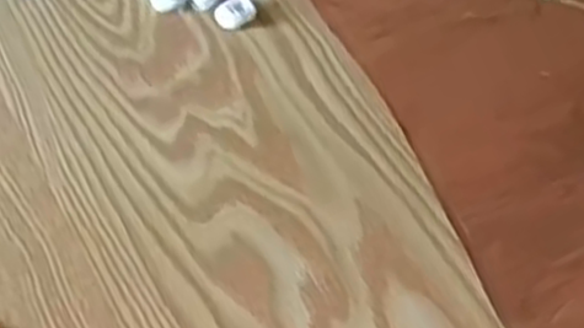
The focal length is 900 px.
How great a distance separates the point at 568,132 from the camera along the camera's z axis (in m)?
0.486

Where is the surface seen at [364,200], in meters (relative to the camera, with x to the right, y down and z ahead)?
(0.037, 0.019, 0.455)

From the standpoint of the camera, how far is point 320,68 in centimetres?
51.1

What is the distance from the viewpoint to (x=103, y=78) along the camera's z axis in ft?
1.642

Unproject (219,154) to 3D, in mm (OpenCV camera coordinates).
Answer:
(-38, -5, 470)

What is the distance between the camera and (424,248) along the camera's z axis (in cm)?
43.8

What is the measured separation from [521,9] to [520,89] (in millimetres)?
65

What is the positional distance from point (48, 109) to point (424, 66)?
209 millimetres

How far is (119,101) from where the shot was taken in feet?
1.610

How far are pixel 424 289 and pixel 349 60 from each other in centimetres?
15.2

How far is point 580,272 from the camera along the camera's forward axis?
43.3 centimetres

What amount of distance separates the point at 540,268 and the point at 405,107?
0.118 metres

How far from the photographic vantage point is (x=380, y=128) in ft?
1.595

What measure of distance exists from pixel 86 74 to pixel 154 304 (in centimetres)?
15.1

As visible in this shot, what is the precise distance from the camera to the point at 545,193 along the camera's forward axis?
46.3 cm

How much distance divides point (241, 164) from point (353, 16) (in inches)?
5.06

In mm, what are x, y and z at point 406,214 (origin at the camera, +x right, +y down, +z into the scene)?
(58, 26, 451)

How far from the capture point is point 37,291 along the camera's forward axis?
41.7cm
